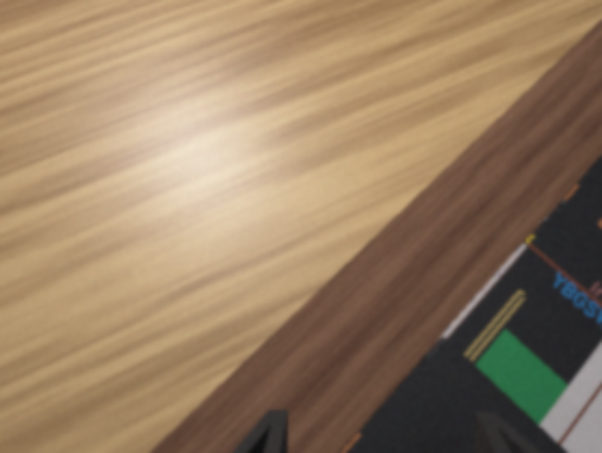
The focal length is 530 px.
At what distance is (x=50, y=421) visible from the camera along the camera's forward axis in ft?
0.570

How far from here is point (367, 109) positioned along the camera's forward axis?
0.208 m

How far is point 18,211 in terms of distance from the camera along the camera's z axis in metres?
0.198

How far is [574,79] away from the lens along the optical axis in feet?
0.687

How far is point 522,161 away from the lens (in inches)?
7.78

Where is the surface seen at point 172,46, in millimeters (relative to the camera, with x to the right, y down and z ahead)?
(-53, -75, 221)

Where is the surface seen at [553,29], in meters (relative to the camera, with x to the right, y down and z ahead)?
(0.110, -0.086, 0.219)

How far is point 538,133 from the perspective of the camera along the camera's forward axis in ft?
0.661

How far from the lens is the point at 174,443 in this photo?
0.556 ft

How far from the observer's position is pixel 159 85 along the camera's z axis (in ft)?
0.705

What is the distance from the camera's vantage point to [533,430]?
0.514 ft

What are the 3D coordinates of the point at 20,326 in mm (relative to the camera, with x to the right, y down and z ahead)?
(-91, 32, 184)
